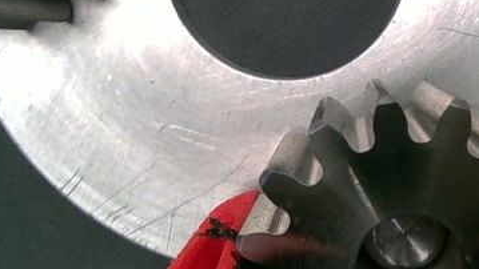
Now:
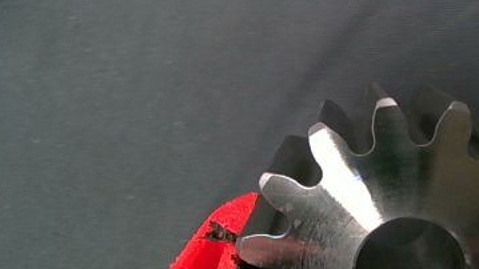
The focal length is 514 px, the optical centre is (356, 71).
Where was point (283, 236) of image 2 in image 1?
moved
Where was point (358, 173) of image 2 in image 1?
moved
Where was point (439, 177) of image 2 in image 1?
moved
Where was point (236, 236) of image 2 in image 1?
on the gripper
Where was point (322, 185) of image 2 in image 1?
moved
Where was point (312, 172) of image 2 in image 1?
on the gripper
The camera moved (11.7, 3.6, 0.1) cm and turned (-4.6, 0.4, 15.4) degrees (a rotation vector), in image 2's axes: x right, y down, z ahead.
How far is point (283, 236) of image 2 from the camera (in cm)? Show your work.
In image 1: it moved, so can't triangulate
Estimated depth ≈ 7.2 cm
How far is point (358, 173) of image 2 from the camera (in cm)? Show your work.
In image 1: it moved, so can't triangulate
Estimated depth ≈ 7.2 cm
